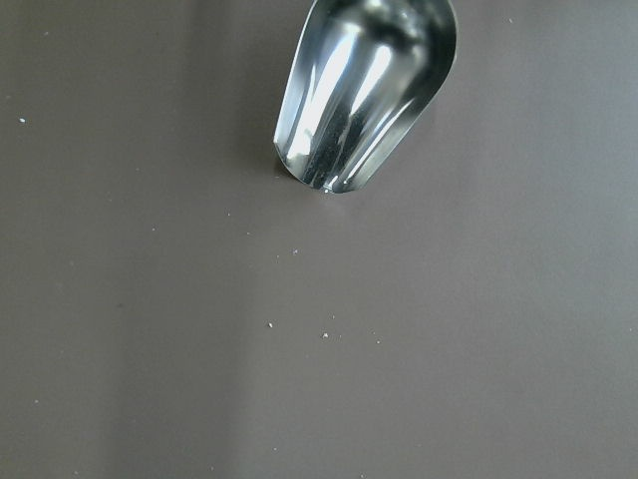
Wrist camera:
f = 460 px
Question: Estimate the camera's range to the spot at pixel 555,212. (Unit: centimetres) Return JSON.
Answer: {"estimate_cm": 33.2}

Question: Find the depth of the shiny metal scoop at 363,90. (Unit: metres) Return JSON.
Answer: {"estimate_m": 0.304}

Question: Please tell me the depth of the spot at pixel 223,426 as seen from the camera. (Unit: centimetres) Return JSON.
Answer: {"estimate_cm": 32.5}

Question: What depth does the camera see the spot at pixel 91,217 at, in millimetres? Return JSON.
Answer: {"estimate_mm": 323}

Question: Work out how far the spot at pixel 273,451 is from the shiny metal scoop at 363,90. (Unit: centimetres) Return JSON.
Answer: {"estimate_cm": 25.6}

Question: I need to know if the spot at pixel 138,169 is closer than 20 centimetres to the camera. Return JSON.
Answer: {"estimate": false}

